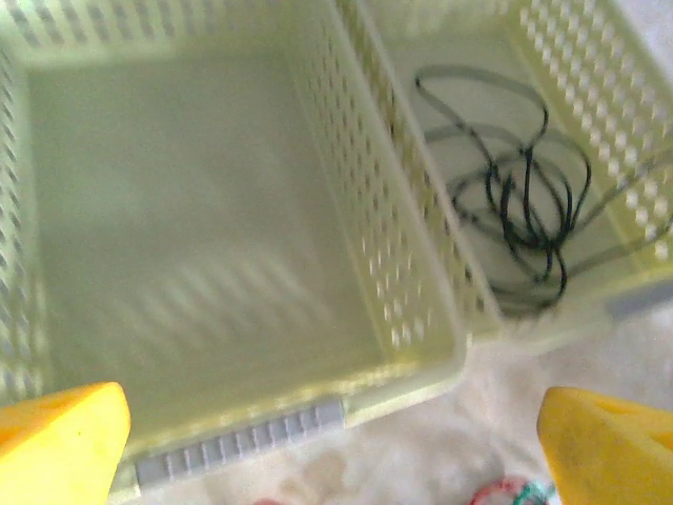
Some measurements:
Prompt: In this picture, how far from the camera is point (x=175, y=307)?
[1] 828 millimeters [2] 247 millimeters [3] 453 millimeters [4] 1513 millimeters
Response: 2

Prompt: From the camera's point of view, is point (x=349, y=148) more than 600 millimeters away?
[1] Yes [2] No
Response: 2

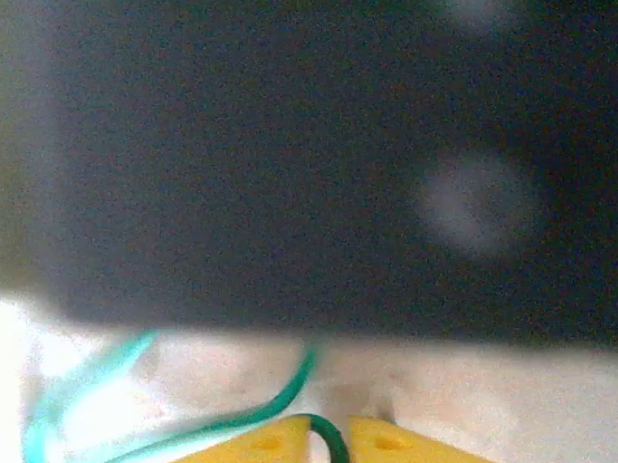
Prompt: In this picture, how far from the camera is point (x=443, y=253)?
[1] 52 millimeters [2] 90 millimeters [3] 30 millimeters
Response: 2

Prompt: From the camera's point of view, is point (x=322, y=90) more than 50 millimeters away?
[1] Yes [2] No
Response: 1

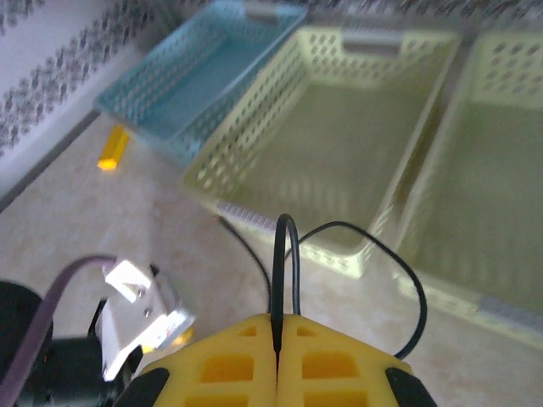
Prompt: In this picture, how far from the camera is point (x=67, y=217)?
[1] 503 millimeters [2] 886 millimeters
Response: 1

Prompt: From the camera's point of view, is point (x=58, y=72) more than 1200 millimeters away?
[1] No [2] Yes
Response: 1

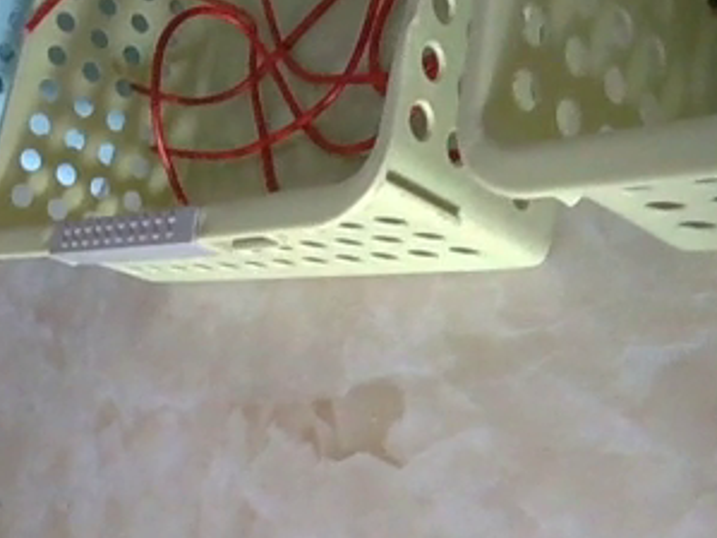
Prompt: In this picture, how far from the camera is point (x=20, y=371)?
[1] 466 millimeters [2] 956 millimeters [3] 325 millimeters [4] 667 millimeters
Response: 1

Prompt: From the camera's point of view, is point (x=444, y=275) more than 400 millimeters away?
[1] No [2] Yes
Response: 1

